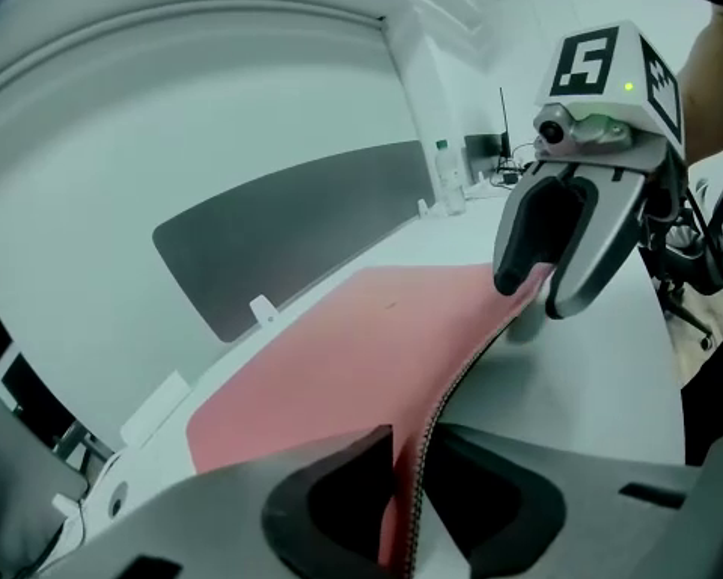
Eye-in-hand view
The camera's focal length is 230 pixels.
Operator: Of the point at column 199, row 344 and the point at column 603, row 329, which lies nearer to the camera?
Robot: The point at column 603, row 329
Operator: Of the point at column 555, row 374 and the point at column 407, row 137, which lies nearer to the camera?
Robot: The point at column 555, row 374
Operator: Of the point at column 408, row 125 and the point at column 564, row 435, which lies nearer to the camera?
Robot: The point at column 564, row 435
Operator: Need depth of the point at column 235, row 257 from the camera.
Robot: 0.409 m
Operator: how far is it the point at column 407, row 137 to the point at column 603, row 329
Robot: 1.268 m
